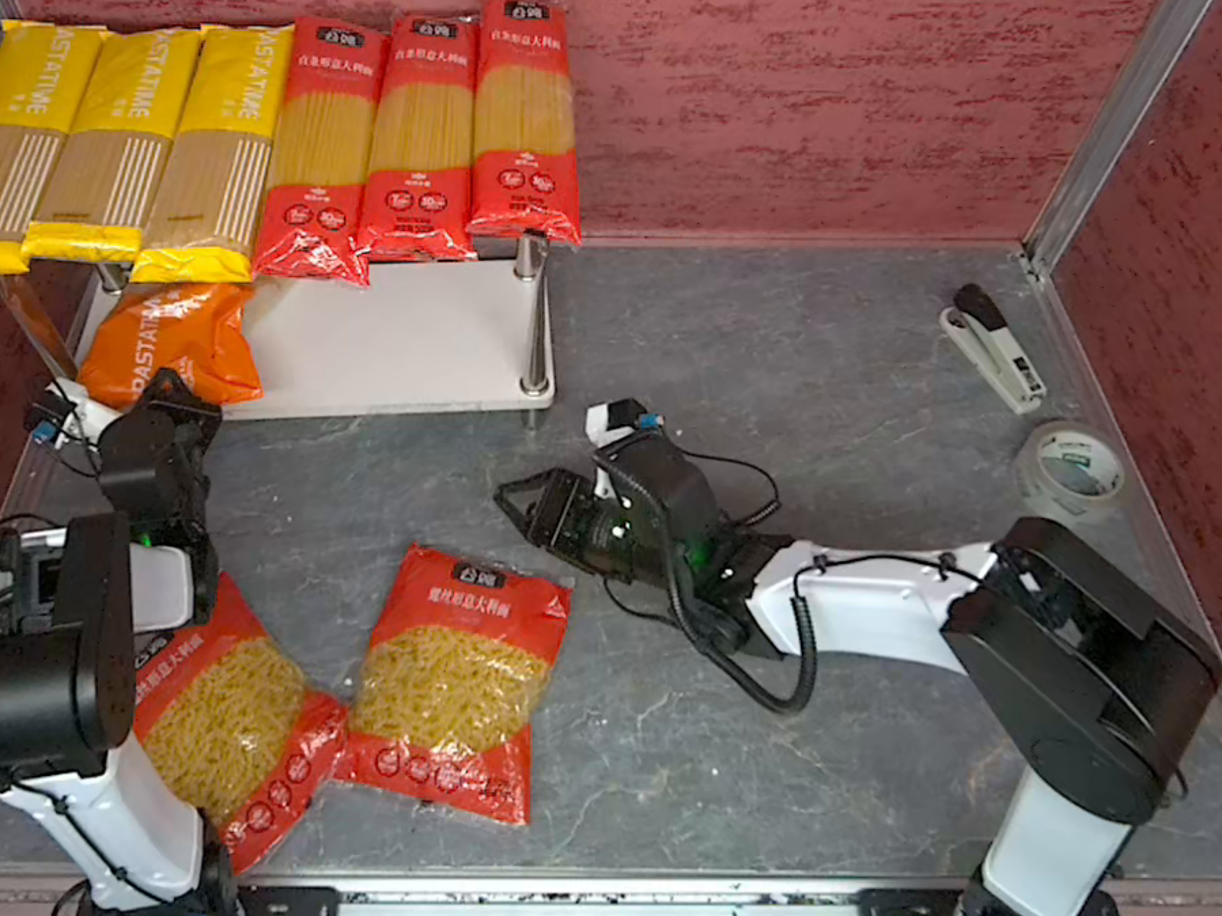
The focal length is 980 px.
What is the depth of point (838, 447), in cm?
105.2
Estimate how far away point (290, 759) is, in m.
0.797
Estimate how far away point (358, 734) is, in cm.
83.2
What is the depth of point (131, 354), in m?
0.939
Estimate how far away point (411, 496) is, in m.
1.011
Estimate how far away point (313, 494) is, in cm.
101.5
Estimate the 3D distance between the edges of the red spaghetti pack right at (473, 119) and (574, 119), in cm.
8.4
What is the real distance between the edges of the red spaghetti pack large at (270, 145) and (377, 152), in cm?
8.6
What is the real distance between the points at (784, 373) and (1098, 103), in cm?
46.3
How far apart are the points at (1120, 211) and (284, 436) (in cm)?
97.0
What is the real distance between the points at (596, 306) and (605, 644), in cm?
42.1
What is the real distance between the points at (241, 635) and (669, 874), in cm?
41.5
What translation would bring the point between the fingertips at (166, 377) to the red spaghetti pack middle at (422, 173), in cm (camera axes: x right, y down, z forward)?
26.6, -16.5, -18.6
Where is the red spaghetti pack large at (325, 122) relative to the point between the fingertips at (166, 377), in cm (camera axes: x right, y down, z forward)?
18.3, -21.2, -14.4
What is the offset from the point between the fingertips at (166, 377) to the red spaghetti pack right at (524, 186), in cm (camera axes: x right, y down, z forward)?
34.4, -15.4, -18.8
